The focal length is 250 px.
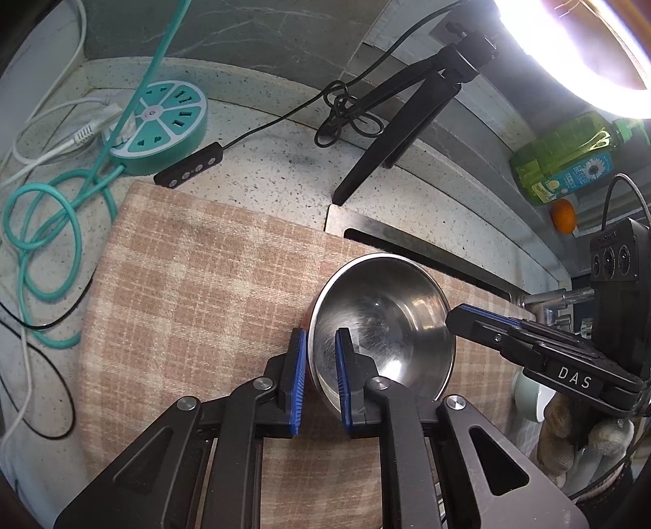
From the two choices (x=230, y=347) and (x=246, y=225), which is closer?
(x=230, y=347)

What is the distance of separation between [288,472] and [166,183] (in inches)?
10.03

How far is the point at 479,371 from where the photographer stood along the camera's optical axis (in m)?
0.236

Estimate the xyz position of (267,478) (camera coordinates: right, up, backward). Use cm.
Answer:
(-4.1, -15.9, -13.8)

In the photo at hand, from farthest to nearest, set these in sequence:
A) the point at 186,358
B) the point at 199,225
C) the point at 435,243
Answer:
1. the point at 435,243
2. the point at 199,225
3. the point at 186,358

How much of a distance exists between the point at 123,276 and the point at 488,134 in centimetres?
48.5

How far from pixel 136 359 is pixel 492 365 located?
0.369 metres

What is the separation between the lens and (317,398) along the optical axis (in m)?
0.167

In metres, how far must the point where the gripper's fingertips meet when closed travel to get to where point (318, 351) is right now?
0.017

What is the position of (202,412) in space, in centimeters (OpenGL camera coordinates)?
(-3.8, -4.6, -6.5)

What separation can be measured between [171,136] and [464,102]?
392 millimetres

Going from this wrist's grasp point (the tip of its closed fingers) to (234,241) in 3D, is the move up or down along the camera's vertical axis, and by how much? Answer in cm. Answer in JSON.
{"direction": "up", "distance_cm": 5.5}

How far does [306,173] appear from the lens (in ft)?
0.806

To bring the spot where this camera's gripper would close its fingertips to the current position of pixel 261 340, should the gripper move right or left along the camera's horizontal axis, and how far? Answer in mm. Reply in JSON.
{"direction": "left", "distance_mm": 40}

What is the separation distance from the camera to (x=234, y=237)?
0.172m

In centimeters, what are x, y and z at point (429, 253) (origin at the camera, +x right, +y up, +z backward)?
(13.0, 2.0, -27.8)

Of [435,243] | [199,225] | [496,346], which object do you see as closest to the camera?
[496,346]

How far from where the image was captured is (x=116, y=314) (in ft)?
0.415

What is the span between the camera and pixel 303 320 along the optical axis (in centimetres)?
17.6

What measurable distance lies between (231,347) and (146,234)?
10.1 centimetres

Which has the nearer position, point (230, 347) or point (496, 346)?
point (496, 346)

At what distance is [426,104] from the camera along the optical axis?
144 millimetres

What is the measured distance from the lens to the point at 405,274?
162 mm

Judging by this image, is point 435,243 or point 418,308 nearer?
point 418,308

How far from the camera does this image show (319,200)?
244mm

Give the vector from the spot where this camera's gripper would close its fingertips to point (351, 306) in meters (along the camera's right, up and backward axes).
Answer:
(0.020, 0.011, -0.030)

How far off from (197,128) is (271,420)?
9.29 inches
